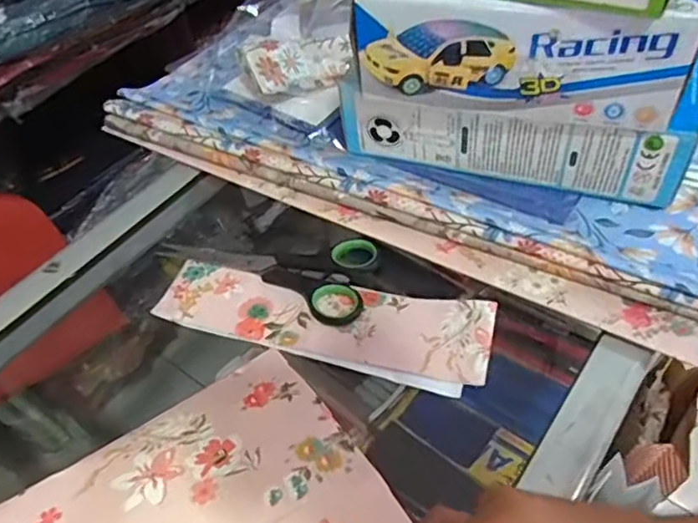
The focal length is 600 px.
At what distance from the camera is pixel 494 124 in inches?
16.05

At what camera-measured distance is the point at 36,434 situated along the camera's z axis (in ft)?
4.59

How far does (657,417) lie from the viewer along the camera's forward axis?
1213 millimetres

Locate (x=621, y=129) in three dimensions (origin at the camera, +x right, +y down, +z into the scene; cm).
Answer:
(16.8, -8.2, 37.3)

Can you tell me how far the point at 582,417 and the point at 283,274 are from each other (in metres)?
0.21

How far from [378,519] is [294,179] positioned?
0.924 ft

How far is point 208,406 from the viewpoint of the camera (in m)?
0.29

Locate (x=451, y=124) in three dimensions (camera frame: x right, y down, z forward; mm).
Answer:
(72, -96, 421)

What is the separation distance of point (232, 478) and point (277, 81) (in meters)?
0.35

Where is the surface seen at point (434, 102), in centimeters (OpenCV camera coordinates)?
(5.7, -10.7, 40.5)

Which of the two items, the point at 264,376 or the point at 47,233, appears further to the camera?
the point at 47,233

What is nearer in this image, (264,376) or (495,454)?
(264,376)

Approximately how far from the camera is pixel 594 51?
1.111 feet

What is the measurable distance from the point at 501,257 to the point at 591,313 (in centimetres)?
6.7

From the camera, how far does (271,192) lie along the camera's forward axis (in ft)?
1.53

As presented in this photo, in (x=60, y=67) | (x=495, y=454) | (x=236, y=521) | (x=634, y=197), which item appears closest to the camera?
(x=236, y=521)

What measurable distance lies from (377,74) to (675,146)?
0.624 feet

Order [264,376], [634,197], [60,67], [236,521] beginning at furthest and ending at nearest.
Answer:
[60,67]
[634,197]
[264,376]
[236,521]

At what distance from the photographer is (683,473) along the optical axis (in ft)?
3.48

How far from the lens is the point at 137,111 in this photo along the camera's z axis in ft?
1.69

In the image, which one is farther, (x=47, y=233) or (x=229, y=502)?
(x=47, y=233)

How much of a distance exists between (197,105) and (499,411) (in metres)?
0.39

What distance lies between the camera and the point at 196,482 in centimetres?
25.2
